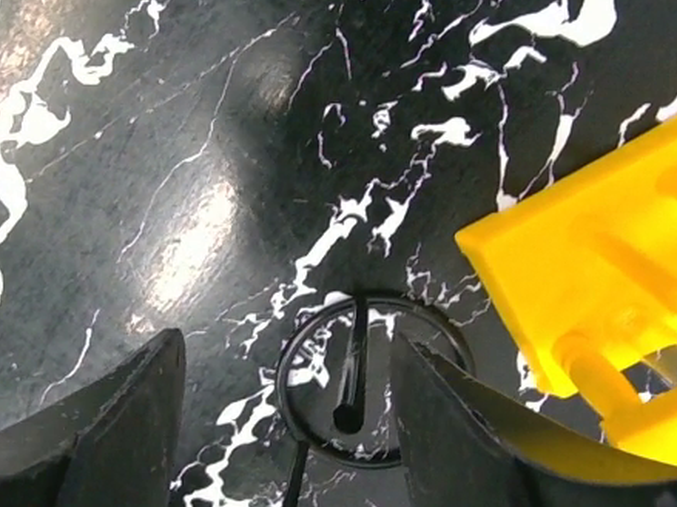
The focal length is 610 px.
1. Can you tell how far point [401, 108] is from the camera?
approx. 8.7 in
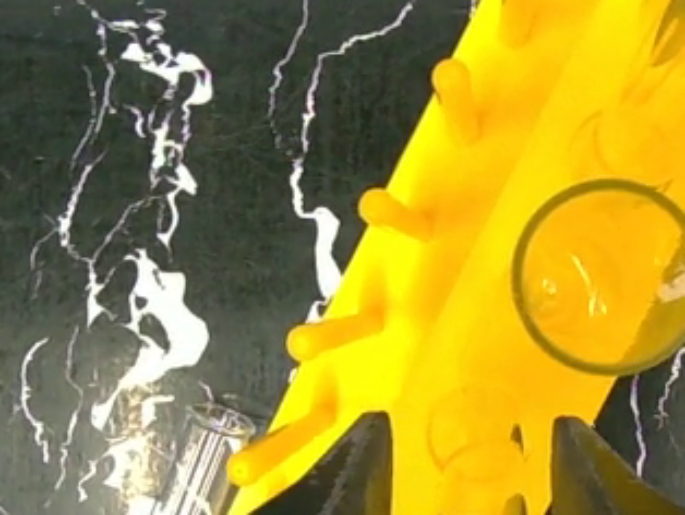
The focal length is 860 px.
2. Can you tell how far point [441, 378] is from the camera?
approx. 6.8 in
